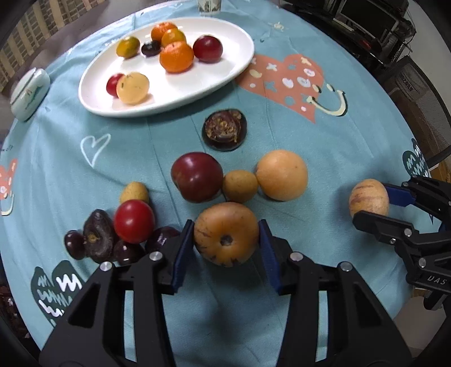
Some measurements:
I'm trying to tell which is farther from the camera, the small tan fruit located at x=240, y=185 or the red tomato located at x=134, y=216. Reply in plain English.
That would be the small tan fruit.
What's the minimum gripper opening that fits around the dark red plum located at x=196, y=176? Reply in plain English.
That'd be about 4 centimetres.
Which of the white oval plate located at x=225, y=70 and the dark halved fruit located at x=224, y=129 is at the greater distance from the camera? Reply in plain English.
The farther one is the white oval plate.
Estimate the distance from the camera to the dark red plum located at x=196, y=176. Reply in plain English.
Estimated at 12 centimetres.
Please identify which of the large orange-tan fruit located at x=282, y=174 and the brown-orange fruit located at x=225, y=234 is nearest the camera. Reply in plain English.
The brown-orange fruit is closer.
